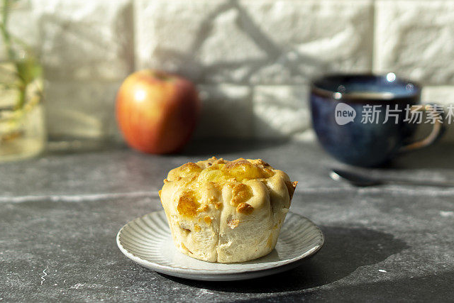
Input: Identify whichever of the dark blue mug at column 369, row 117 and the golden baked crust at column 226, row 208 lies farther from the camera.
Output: The dark blue mug.
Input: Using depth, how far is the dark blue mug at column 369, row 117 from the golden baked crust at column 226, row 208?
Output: 238 mm.
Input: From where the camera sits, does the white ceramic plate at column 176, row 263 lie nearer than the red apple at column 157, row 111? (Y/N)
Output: Y.
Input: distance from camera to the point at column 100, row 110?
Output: 958 mm.
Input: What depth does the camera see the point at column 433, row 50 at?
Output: 919 mm.
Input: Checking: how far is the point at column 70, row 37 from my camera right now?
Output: 944 mm.
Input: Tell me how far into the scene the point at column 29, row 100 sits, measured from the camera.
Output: 893 mm.
